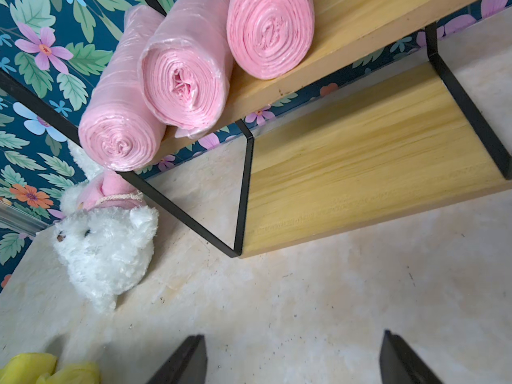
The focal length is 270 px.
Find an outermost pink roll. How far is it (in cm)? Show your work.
Position in the image: (270, 22)
Edge pixels: (228, 19), (314, 18)
Span in the image = √((314 - 228)² + (19 - 18)²) = 86 px
Physical span ≈ 4.3 cm
Distance from the camera = focal length × physical span / span in the image = 270 × 4.3 / 86 = 13.5 cm
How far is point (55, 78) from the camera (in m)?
0.460
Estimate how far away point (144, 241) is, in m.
0.361
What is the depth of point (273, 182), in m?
0.368
